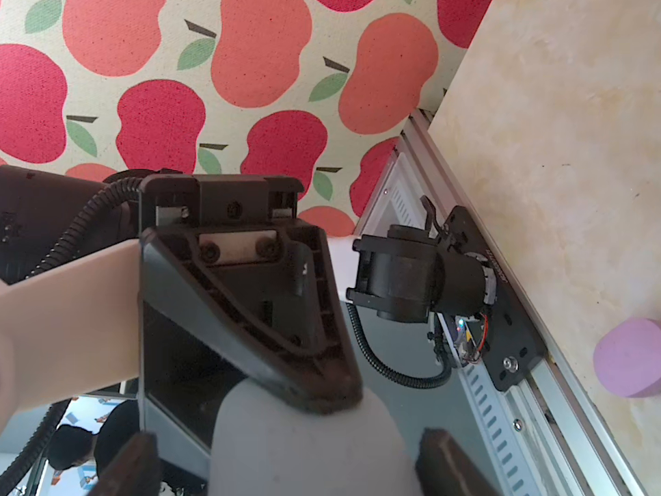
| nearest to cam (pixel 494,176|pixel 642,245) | pixel 642,245 |
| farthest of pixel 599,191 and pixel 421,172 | pixel 421,172 |
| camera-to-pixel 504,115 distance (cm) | 53 |
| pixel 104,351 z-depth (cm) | 14 |
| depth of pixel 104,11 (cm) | 55 |
